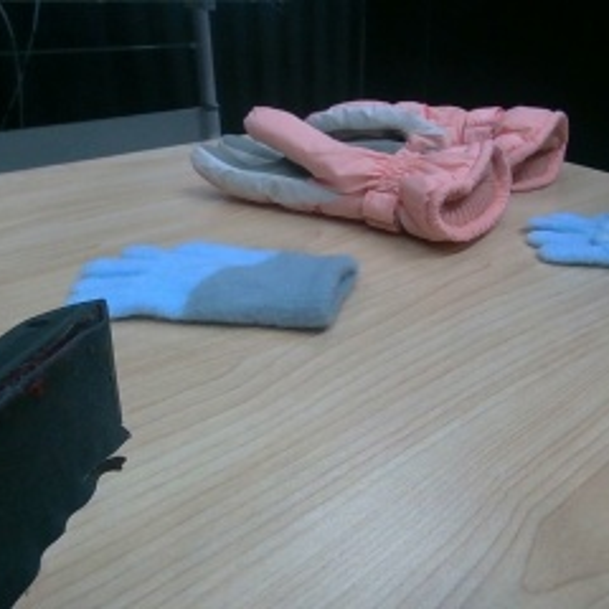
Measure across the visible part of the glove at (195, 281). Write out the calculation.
Real span ≈ 13.5 cm
Edge pixels: (83, 276), (349, 290)
Apparent span = √((349 - 83)² + (290 - 276)²) = 266 px
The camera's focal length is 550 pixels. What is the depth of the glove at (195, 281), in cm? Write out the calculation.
Distance = focal length · real span / apparent span = 550 · 13.5 / 266 = 27.9 cm
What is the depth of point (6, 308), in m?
0.259
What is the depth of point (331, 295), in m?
0.244
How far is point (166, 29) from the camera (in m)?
1.554
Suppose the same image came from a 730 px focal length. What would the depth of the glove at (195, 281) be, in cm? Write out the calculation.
Distance = focal length · real span / apparent span = 730 · 13.5 / 266 = 37.0 cm
